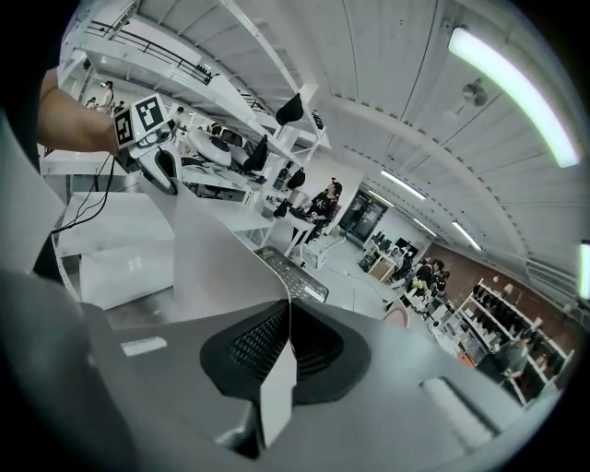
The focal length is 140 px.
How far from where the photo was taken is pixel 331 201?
85.18 inches

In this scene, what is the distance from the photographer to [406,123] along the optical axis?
51.21 inches

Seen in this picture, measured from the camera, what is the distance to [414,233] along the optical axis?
4.193 metres

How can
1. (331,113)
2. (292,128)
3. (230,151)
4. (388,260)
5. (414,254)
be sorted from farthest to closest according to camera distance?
(414,254) → (388,260) → (331,113) → (292,128) → (230,151)

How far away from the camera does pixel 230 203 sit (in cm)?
167.3

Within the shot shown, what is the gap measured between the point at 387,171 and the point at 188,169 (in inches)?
125.26

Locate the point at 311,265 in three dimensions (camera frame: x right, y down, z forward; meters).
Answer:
(0.193, 0.429, 1.733)

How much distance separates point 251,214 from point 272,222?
0.293 metres

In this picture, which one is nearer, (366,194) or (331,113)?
(331,113)

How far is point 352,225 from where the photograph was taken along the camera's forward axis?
16.084 ft

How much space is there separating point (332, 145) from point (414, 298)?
3.642 meters

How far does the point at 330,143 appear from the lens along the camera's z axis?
9.859ft

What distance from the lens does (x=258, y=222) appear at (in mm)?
1623

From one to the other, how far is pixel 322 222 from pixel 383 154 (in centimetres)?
214.9

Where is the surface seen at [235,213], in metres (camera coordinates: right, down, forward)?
(-0.686, -0.205, 1.492)

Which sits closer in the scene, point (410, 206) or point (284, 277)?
point (284, 277)

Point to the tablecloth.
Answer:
[217, 253]

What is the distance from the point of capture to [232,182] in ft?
2.765
